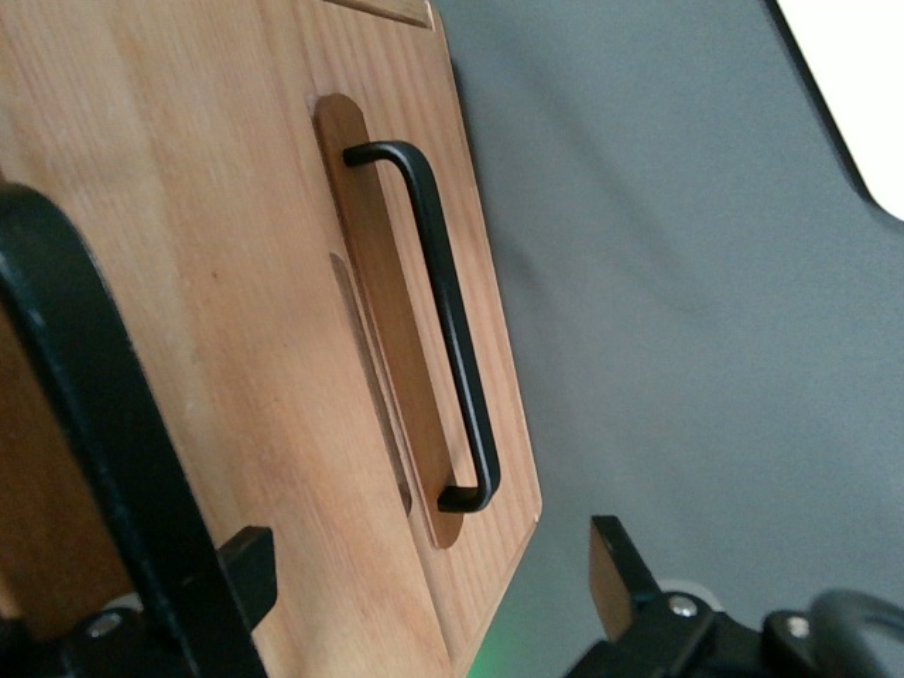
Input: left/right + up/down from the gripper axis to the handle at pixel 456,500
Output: It's 0.9cm right and 3.3cm down in the gripper's frame.
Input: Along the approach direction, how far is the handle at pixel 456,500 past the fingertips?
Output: Around 9.3cm forward.
